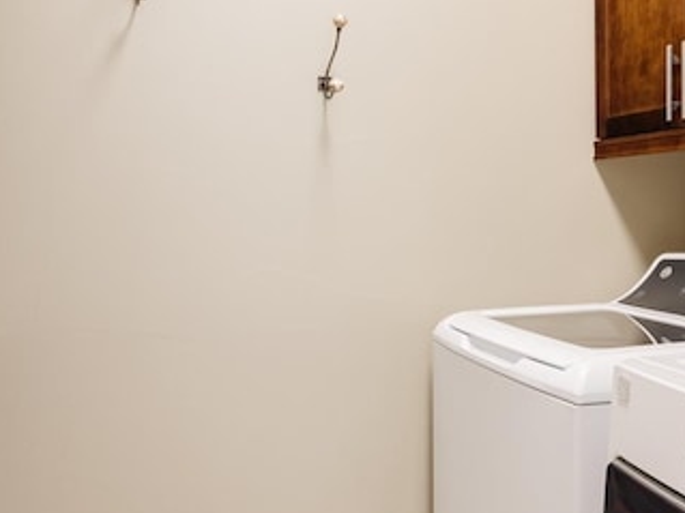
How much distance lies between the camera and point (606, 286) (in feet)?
6.42

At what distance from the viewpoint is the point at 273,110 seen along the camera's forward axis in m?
1.68

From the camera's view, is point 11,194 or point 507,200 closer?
point 11,194

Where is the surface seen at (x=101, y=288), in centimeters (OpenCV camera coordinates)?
(-54, 7, 160)

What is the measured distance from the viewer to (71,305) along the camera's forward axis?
1.59 m

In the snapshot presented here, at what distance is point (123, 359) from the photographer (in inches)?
64.2

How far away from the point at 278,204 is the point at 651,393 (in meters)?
0.93

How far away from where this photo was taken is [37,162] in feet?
5.08

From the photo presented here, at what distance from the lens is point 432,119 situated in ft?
5.88

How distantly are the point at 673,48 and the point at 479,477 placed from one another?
1.02 meters

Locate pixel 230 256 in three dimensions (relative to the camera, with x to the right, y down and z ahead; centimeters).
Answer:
(-26, 0, 168)

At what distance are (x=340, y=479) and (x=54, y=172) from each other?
3.22 ft

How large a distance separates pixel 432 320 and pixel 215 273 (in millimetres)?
550

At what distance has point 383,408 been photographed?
5.91ft

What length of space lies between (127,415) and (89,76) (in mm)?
765

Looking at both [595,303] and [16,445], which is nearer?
[16,445]

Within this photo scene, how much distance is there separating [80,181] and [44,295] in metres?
0.26

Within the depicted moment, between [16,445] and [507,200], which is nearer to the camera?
[16,445]

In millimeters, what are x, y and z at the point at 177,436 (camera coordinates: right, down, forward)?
(-381, 410, 1672)

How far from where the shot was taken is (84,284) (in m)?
1.59

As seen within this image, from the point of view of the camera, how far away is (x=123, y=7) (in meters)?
1.57
